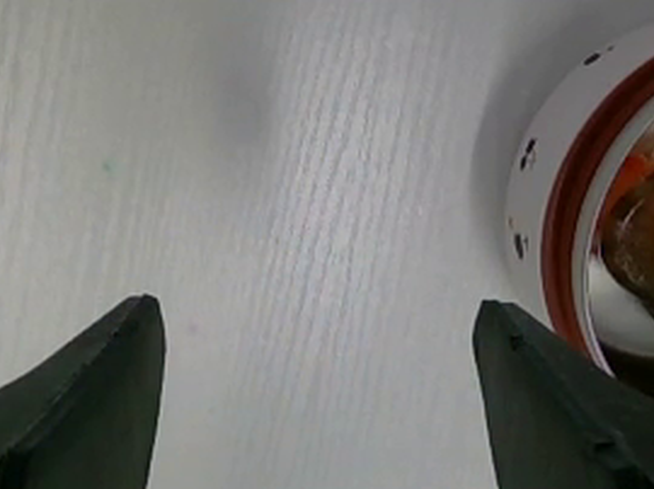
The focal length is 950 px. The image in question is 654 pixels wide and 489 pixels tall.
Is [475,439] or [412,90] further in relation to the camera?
[475,439]

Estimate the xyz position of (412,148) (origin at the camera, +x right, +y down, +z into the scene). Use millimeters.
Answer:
(25, -28, 275)

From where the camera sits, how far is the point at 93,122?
0.259 m

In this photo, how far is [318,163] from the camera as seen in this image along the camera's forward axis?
0.272 m

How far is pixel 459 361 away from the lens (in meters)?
0.297

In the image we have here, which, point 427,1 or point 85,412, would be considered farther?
point 427,1

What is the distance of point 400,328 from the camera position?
0.291m

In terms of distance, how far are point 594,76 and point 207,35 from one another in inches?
4.16

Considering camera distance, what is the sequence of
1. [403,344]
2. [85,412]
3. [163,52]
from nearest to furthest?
[85,412]
[163,52]
[403,344]

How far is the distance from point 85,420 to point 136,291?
173mm

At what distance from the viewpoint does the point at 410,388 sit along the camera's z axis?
0.297 meters

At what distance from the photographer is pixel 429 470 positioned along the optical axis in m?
0.307

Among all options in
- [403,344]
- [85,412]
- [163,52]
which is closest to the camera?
[85,412]

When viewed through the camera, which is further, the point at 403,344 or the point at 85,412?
the point at 403,344

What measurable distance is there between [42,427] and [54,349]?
189 millimetres

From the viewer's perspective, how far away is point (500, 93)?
0.274m

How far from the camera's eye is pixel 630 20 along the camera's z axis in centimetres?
27.4

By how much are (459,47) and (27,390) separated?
0.192 metres

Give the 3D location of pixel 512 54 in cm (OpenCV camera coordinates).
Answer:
(5.4, -5.5, 27.2)

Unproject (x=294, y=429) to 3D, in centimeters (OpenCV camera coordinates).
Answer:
(-1.0, 5.7, 29.5)

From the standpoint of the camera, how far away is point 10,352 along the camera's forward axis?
0.274m

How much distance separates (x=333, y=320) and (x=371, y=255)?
0.076 feet

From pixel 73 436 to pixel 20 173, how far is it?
17.6cm
